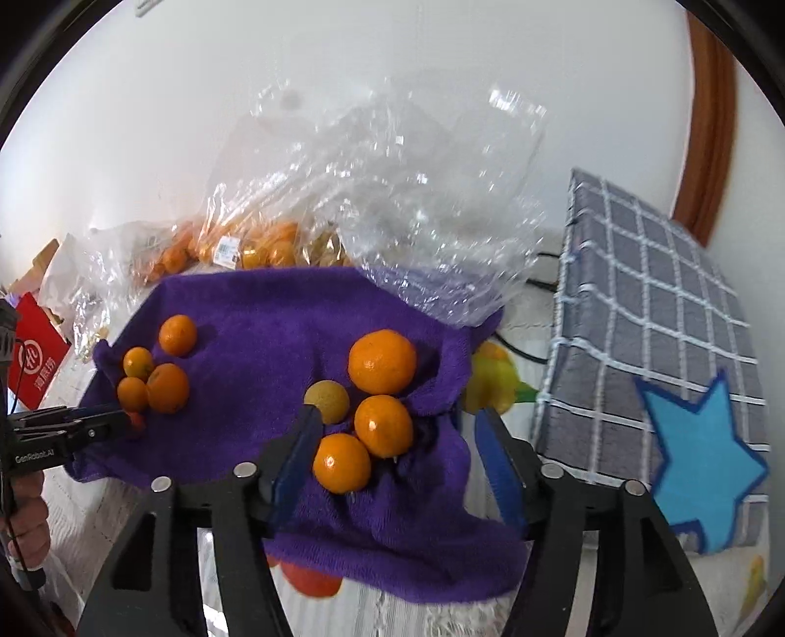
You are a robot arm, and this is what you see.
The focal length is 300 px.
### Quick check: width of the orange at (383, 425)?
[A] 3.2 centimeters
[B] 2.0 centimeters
[A] 3.2 centimeters

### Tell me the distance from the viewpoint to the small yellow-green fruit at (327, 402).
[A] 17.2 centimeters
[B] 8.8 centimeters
[A] 17.2 centimeters

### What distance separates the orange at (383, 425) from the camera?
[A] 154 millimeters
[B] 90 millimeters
[A] 154 millimeters

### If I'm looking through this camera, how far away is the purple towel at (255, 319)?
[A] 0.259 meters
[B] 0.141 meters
[A] 0.259 meters

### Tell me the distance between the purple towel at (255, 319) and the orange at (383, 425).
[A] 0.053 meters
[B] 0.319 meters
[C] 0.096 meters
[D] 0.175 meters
[D] 0.175 meters

